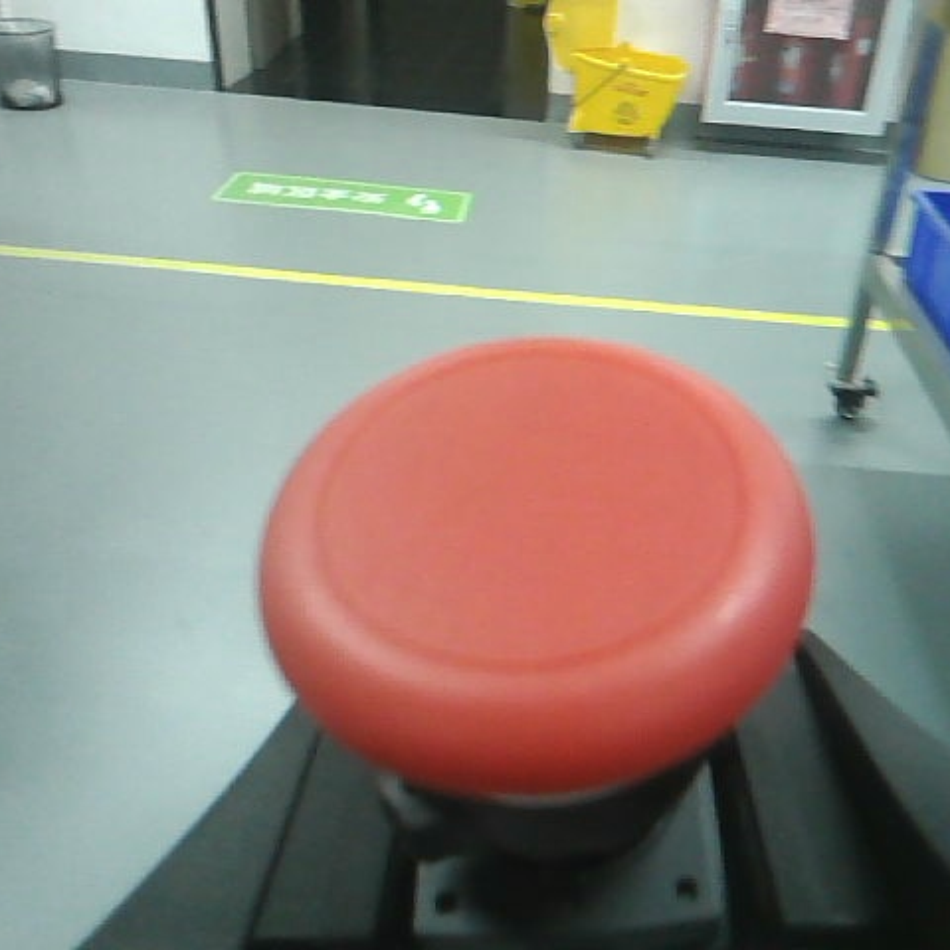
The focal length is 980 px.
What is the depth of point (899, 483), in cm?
200.4
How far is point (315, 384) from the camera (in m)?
2.137
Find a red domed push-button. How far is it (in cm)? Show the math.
Location: (535, 565)
Edges: (260, 592), (813, 541)
Apparent size = √((813 − 260)² + (592 − 541)²) = 555 px
True size ≈ 4.3 cm
Depth = focal length × true size ÷ apparent size = 980 × 4.3 ÷ 555 = 7.6 cm
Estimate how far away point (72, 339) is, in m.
2.233
